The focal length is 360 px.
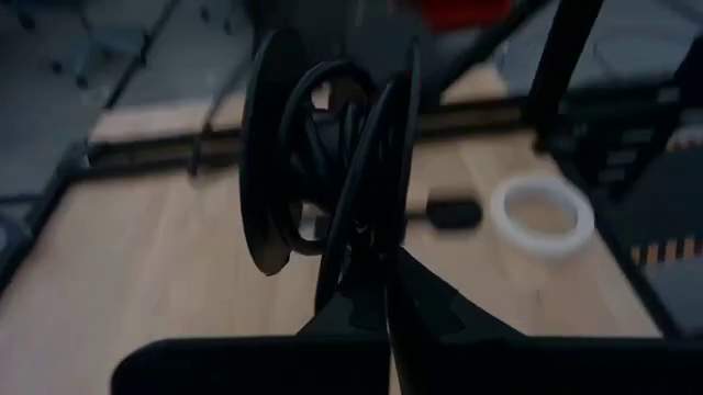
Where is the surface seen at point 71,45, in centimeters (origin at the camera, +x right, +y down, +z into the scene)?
(-210.5, -115.8, 262.7)

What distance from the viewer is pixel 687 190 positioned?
1.28 meters

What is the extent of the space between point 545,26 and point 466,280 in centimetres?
224.5

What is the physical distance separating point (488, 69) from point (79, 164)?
69.7cm

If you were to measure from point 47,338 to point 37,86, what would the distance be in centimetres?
271.2

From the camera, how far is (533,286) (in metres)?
0.38

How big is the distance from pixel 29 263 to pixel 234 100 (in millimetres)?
386

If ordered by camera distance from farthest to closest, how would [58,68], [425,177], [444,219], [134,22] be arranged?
[134,22]
[58,68]
[425,177]
[444,219]

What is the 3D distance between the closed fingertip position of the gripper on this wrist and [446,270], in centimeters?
30.9

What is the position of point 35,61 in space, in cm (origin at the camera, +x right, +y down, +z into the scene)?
(-226.7, -98.7, 251.1)

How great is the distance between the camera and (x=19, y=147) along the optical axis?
188.0 centimetres

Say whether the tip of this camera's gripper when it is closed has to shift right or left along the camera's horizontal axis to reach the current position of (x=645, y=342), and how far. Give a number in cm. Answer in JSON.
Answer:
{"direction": "right", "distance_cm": 1.9}

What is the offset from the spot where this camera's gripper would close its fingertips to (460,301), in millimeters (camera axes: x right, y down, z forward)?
(11, 1, -40)

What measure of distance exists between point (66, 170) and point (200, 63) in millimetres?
2029

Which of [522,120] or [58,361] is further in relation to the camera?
[522,120]

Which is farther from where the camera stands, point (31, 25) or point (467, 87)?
point (31, 25)

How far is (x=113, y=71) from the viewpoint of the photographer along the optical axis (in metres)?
2.32

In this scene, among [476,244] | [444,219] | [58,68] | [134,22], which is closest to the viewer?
[444,219]

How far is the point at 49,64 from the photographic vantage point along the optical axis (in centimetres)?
246.9

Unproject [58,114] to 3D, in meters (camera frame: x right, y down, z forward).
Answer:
(-1.722, -0.501, 2.053)

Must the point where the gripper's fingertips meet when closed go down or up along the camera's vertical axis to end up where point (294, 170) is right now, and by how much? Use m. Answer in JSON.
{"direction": "up", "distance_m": 0.028}

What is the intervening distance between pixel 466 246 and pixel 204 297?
0.31 m

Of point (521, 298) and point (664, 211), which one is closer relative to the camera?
point (521, 298)

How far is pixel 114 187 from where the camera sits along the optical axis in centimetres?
53.8

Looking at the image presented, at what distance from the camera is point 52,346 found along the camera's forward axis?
0.39 m

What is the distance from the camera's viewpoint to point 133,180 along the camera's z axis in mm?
544

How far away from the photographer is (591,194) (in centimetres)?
43.8
